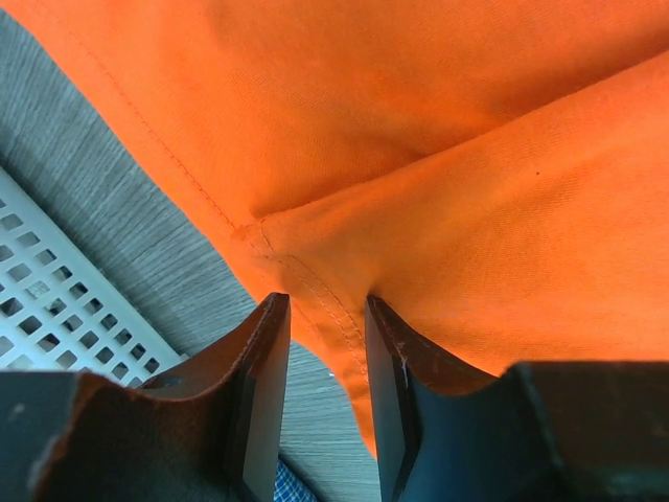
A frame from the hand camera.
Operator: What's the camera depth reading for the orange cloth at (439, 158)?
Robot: 10.5 cm
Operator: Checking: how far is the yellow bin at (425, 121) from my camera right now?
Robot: The camera can't see the yellow bin from here.
